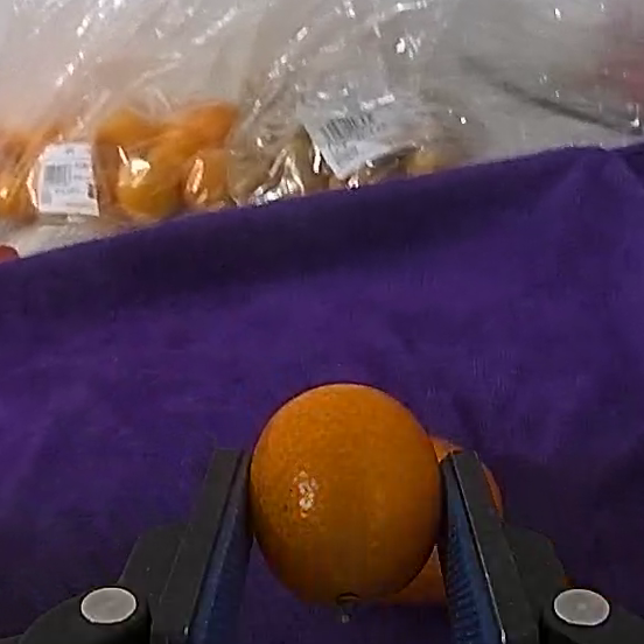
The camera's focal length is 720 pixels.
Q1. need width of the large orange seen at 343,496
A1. 1.2 in

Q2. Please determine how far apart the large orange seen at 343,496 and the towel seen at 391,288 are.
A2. 6.4 in

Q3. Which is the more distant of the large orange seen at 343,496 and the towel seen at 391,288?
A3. The towel

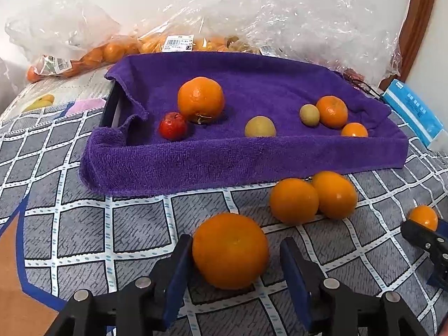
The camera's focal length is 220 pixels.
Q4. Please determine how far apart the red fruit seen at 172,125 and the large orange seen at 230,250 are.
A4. 4.4 in

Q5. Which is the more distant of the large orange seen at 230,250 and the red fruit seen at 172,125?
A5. The red fruit

